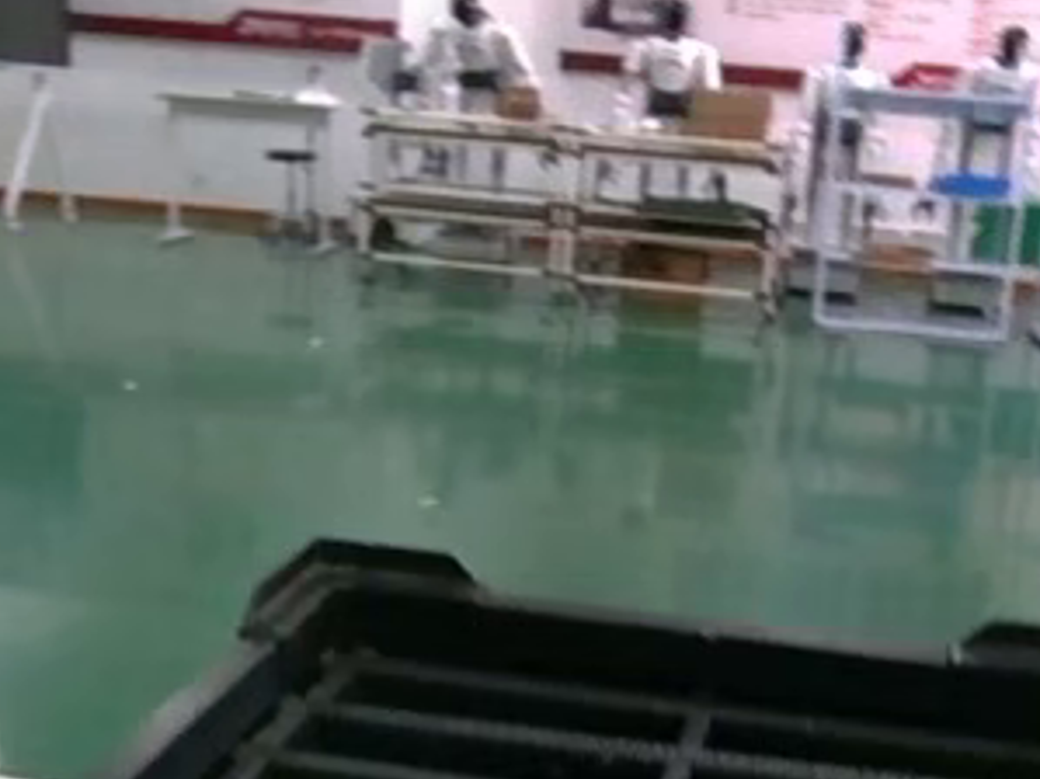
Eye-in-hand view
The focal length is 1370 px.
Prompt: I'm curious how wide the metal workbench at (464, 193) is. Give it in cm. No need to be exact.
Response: 94

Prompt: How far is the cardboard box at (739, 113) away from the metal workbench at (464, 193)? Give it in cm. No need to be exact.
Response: 128

